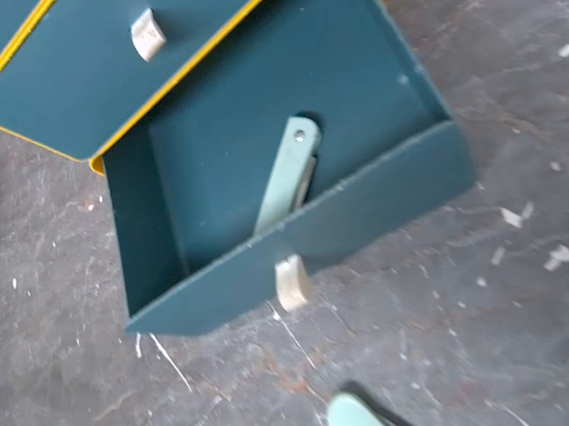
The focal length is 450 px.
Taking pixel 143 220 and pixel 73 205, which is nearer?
pixel 143 220

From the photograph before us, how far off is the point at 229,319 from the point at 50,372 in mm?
194

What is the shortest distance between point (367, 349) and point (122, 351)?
0.186 m

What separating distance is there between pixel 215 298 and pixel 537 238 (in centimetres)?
15.3

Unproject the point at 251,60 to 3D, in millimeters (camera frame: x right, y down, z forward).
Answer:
(-26, -99, 319)

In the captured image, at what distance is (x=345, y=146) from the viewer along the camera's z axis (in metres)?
0.267

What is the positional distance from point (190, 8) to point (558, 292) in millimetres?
202

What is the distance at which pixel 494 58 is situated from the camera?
0.797 feet

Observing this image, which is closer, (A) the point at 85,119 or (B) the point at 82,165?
(A) the point at 85,119

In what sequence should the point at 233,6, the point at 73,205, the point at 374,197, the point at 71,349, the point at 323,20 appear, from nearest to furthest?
the point at 374,197, the point at 233,6, the point at 323,20, the point at 71,349, the point at 73,205

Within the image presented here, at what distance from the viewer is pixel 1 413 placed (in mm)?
378

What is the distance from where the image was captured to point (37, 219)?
0.424m

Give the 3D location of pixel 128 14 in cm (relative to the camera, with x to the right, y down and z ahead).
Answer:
(-7.4, -8.6, 20.7)

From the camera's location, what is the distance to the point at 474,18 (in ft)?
0.832

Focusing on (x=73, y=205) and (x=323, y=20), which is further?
(x=73, y=205)

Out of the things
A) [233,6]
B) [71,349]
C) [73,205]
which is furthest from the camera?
[73,205]

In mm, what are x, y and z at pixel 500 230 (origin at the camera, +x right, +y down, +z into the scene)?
(97, 8, 220)

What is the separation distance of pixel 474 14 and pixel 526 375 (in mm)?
170

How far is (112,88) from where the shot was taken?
0.234 m

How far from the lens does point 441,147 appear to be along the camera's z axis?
18.4 centimetres

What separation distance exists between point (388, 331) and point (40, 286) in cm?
32.5

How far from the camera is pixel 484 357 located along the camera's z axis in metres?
0.208

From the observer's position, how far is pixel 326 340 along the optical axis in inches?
9.66
